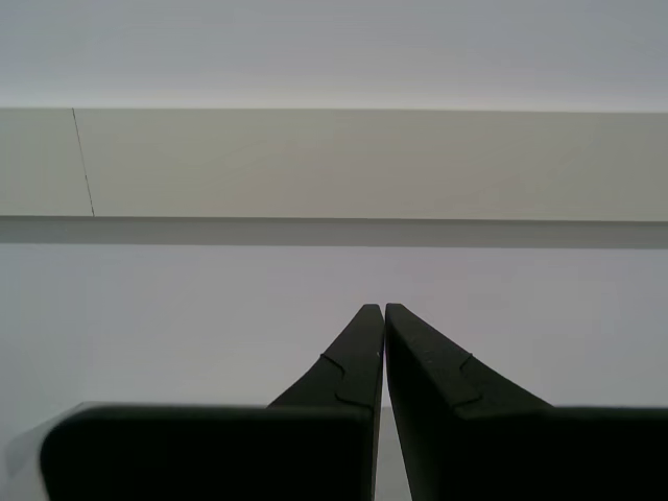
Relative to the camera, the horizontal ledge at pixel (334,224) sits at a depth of 50.2 cm.
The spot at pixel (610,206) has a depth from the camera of 46.0 cm.
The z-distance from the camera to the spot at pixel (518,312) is 53.1 cm.
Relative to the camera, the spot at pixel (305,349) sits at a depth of 54.2 cm.
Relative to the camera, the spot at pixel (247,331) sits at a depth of 53.5 cm.
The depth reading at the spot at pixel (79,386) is 55.1 cm.
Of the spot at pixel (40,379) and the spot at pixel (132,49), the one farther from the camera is the spot at pixel (40,379).
